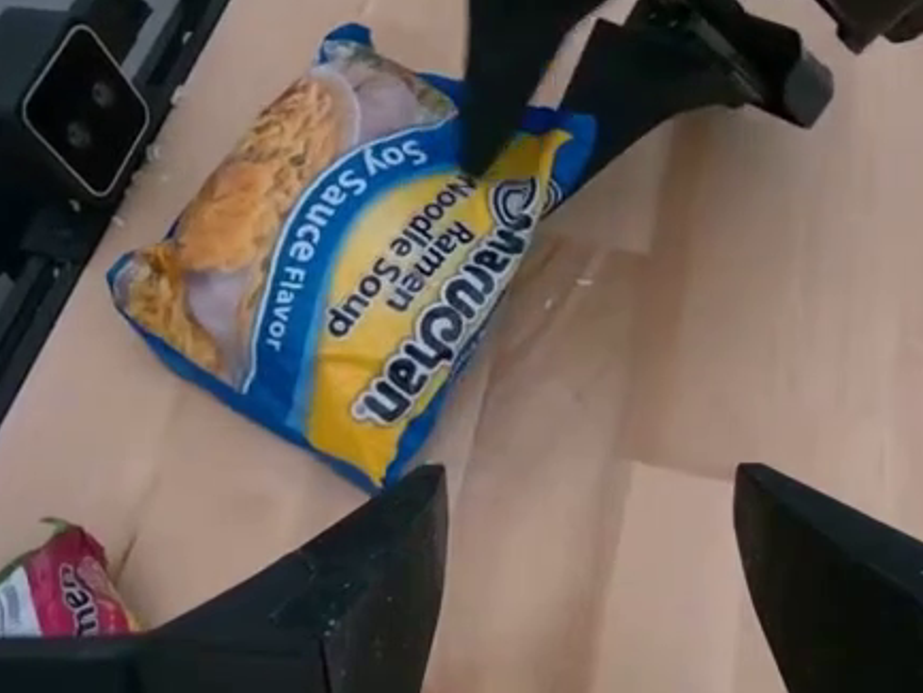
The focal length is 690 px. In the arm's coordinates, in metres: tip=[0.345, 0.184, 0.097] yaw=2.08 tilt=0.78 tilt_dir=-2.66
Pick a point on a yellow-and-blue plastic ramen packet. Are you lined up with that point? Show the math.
Yellow-and-blue plastic ramen packet: at (314, 293)
Going straight down, the gripper lands at: (556, 577)
Gap right in the image ≈ -0.074 m
Gap up in the image ≈ 0.075 m
Image right, in the arm's axes = (cos(yaw), sin(yaw)) = (cos(2.08), sin(2.08)) = (-0.487, 0.873)
Image up, in the arm's axes = (-sin(yaw), cos(yaw)) = (-0.873, -0.487)
Move = gap right × image right + gap up × image up = -0.074 × (-0.487, 0.873) + 0.075 × (-0.873, -0.487) = (-0.029, -0.101) m
Target = tip + move = (0.345, 0.184) + (-0.029, -0.101) = (0.316, 0.083) m
Distance to move = √((-0.029)² + (-0.101)²) = 0.105 m
Lined up (within 0.02 m)? 0.105 ≥ 0.02, so no
